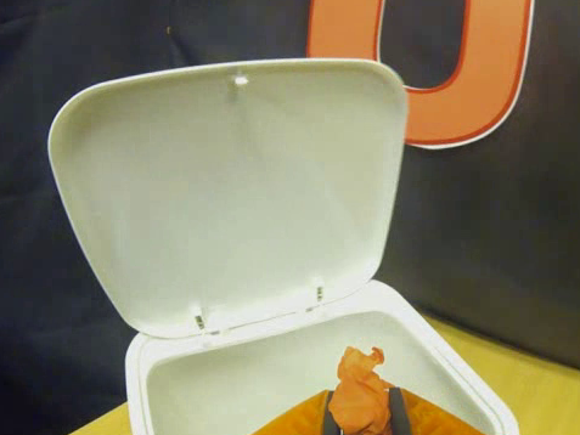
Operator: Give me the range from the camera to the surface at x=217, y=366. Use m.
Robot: 0.28 m
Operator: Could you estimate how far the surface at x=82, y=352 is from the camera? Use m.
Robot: 0.81 m
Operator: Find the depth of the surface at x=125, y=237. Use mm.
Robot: 208 mm
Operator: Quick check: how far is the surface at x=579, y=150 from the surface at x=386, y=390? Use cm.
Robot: 34 cm
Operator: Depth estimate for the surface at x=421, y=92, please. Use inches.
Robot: 16 in
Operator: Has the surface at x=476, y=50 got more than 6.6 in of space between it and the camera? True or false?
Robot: True
